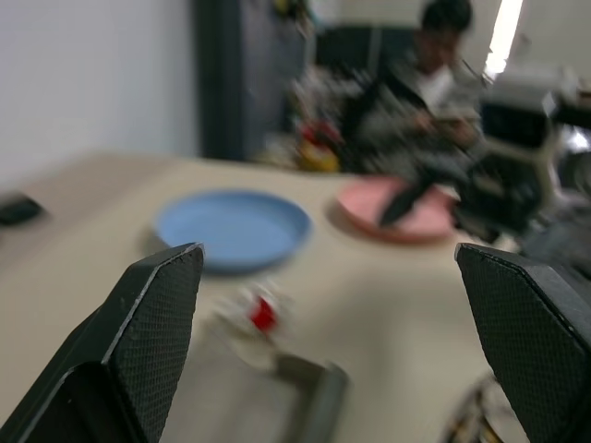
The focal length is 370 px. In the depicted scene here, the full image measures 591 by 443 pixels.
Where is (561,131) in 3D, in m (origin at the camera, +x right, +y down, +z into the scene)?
(0.159, -0.056, 0.215)

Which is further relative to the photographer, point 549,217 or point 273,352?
point 273,352

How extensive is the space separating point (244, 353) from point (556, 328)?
253 millimetres

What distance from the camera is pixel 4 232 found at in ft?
1.45

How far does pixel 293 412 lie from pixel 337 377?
3.8 centimetres

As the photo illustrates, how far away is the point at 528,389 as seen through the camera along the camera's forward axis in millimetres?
70

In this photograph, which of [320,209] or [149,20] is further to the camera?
[149,20]

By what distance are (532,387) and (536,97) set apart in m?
0.19

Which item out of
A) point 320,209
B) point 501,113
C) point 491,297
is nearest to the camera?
point 491,297

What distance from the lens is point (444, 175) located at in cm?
26.3

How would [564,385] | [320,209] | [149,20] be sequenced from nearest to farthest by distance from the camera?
[564,385] → [320,209] → [149,20]

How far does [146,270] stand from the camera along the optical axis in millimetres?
74

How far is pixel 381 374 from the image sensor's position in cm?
27.4

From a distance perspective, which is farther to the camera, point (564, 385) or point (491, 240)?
point (491, 240)

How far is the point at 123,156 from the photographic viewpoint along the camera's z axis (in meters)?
0.73

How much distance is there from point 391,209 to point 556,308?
18.9 cm

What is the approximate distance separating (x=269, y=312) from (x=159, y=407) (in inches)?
9.25

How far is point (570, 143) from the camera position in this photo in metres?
0.24

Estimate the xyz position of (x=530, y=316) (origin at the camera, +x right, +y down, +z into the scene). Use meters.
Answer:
(0.045, 0.018, 0.070)

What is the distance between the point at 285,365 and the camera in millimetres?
271

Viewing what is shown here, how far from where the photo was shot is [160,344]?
2.84 inches

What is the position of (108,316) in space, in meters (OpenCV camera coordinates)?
(-0.033, 0.016, 0.063)

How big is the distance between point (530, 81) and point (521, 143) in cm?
3.7
